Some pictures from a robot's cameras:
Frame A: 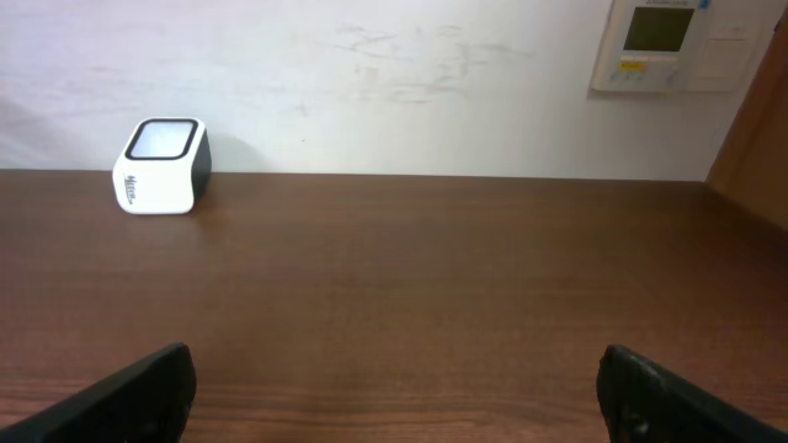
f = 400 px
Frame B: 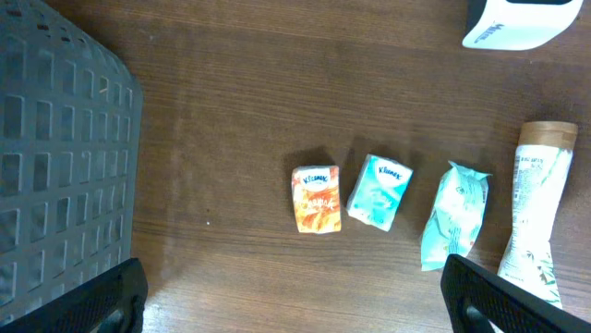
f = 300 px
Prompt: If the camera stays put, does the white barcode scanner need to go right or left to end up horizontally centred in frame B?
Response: left

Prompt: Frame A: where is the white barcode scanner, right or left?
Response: left

